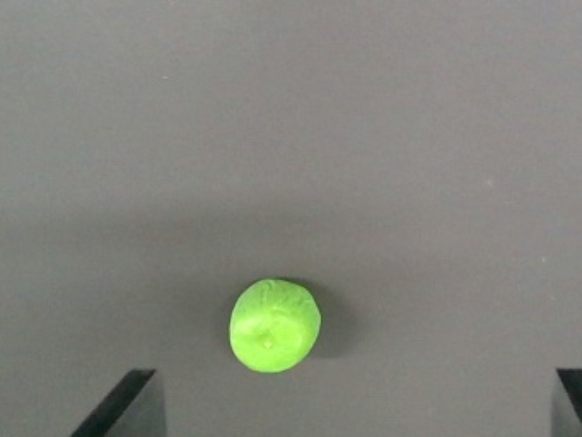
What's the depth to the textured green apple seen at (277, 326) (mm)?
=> 558mm
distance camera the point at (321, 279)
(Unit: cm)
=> 60.6cm
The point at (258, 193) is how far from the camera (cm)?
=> 59.0cm
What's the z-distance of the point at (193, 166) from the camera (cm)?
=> 59.1cm
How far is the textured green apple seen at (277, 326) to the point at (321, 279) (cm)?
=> 7.0cm
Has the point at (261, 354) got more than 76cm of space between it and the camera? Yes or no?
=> no
